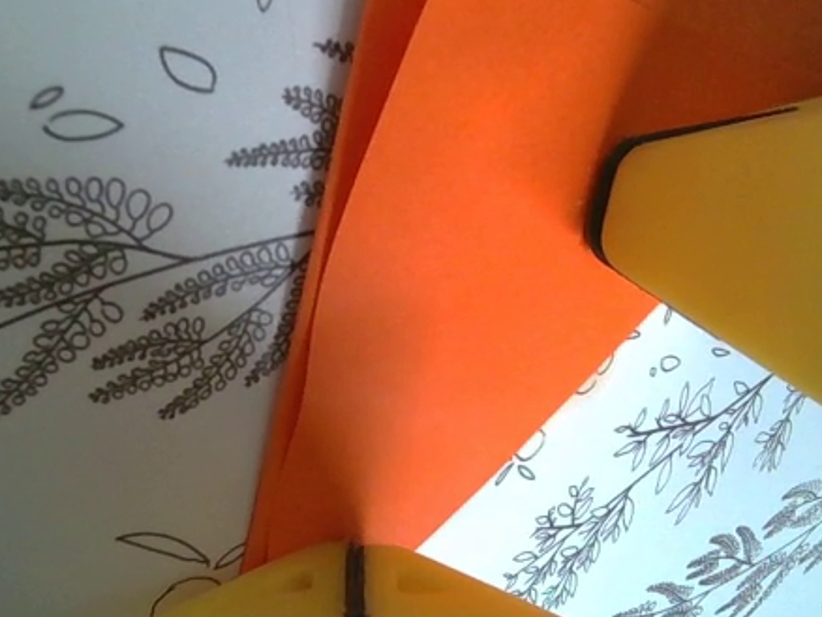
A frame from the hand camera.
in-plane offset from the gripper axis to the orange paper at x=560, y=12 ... 23 millimeters to the right, 67 millimeters up
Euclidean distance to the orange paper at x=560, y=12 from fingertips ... 73 millimeters
